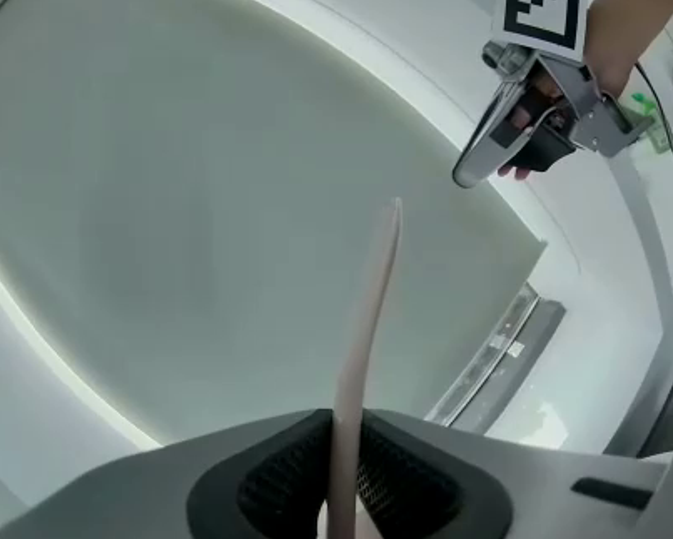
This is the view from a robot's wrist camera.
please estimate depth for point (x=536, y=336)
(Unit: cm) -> Roughly 61.9 cm from the viewpoint.
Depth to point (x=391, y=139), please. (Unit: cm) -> Maybe 42.6 cm.
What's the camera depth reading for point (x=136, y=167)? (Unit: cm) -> It's roughly 36.0 cm from the lens.
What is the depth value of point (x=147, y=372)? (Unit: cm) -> Close to 37.4 cm.
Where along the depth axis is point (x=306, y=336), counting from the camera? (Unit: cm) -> Looks like 41.7 cm.
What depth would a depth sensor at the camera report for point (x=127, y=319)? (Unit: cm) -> The camera is 36.6 cm from point (x=127, y=319).
